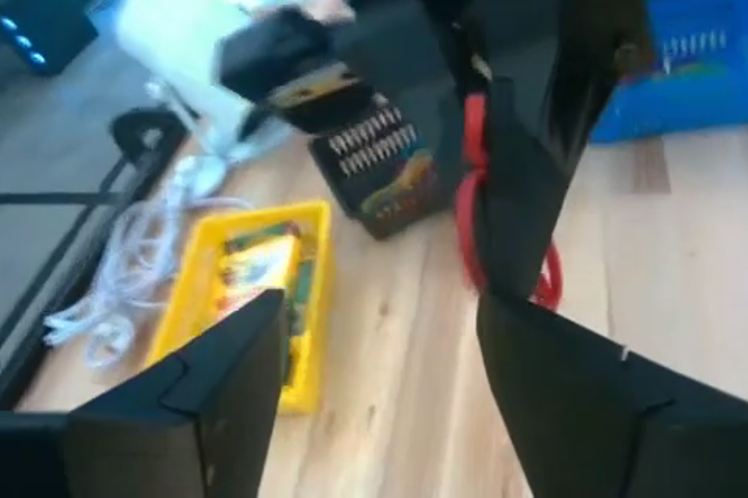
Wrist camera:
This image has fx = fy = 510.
the yellow tray @ <188, 317> left-right relation to gripper: left
the yellow tray @ <188, 317> axial distance ahead of gripper (cm): 22.4
up/down move to align with the yellow tray @ <188, 317> (tool frame) (cm; positive means down): 13.5
